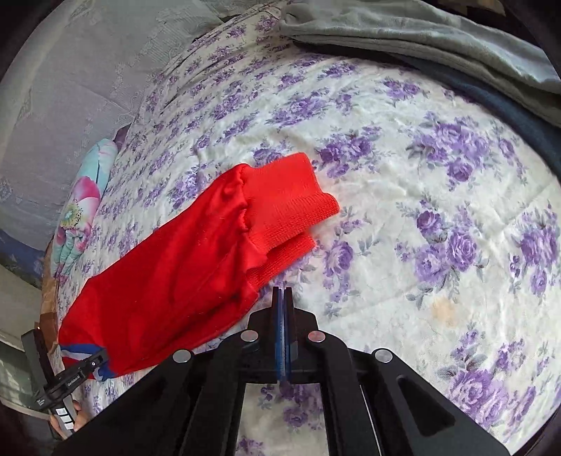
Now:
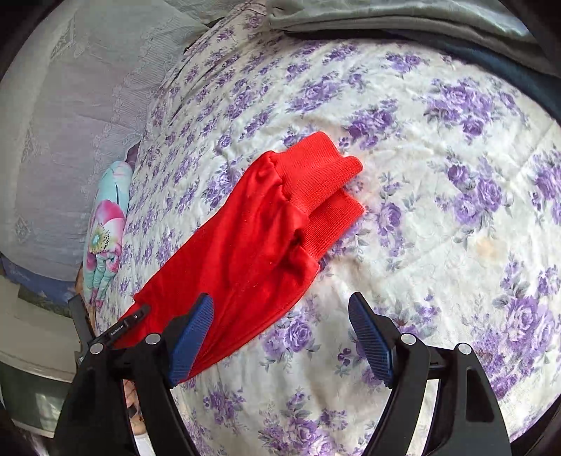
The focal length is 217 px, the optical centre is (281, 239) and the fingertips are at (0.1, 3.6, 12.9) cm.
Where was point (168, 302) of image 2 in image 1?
[120, 296]
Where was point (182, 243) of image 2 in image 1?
[141, 239]
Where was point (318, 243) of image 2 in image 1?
[262, 274]
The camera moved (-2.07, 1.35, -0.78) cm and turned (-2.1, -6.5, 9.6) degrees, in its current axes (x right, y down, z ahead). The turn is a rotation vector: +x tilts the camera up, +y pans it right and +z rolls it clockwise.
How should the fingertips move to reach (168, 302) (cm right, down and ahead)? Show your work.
Same point in image 1: (120, 296)
Lens distortion: too large to triangulate
Depth ≈ 25.7 cm
Right of the camera ≈ -15.4 cm
Down from the camera ≈ 8.7 cm
Offset = (right, down, depth) − fingertips = (-15.4, 8.7, 25.7) − (0.1, 3.6, 12.9) = (-15.5, 5.1, 12.8) cm
Would closing now pinch that exact spot? no
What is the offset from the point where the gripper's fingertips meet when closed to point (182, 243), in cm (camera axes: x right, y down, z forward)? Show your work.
Same point in image 1: (141, 239)
Lens distortion: too large to triangulate
Depth ≈ 27.4 cm
Right of the camera ≈ -13.6 cm
Down from the camera ≈ 0.6 cm
Offset = (right, down, depth) − fingertips = (-13.6, 0.6, 27.4) − (0.1, 3.6, 12.9) = (-13.7, -3.0, 14.5) cm
Would closing now pinch that exact spot? no
